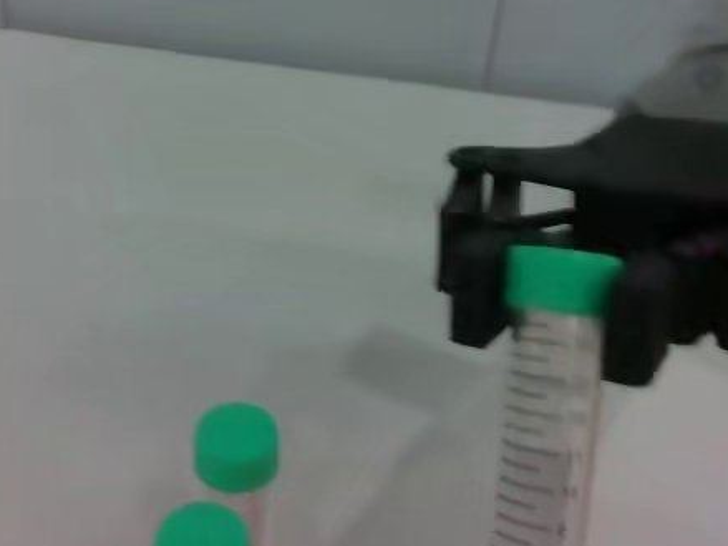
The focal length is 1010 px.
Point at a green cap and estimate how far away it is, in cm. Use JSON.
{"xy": [236, 442], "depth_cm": 24.0}
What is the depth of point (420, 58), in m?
0.749
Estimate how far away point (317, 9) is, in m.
0.738
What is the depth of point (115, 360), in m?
0.444
